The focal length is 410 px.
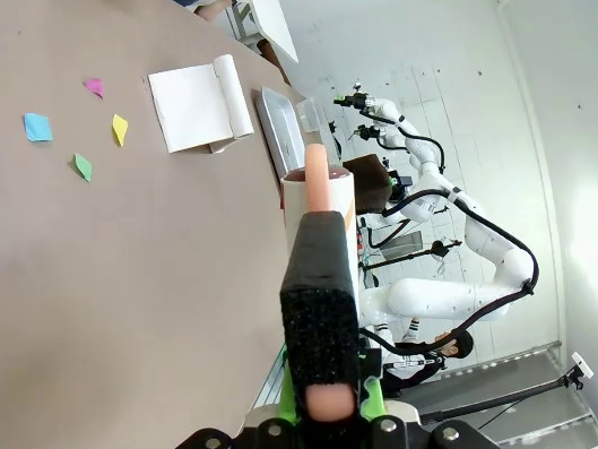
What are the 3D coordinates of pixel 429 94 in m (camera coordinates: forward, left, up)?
(3.841, -1.293, 1.309)

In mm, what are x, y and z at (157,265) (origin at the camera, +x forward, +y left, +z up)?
(393, 141, -40)

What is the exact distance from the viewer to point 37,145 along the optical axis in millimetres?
269

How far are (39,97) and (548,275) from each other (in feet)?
15.02

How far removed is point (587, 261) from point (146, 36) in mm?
3729

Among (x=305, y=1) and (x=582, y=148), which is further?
(x=305, y=1)

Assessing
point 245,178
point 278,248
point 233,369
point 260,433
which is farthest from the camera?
point 278,248

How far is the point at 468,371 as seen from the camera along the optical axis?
161.99 inches

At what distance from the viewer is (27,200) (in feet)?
0.82

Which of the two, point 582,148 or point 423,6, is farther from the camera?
point 423,6

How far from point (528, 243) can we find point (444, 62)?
79.94 inches

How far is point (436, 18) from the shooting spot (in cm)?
367.2

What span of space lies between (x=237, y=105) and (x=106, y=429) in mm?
387

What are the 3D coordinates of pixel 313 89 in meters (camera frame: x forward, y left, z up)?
(4.065, -0.150, 1.380)

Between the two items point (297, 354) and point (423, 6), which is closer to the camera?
point (297, 354)

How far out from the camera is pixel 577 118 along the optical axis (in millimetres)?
2640

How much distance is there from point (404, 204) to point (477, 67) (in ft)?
10.58

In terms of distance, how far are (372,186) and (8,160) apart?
0.96m

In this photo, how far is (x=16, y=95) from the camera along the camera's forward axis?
0.25 meters

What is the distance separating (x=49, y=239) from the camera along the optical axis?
263 mm

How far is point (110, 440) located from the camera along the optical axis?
25.7 centimetres

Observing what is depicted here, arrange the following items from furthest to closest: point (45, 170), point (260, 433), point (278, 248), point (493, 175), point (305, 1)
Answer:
point (493, 175)
point (305, 1)
point (278, 248)
point (45, 170)
point (260, 433)

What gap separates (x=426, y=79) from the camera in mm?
3821
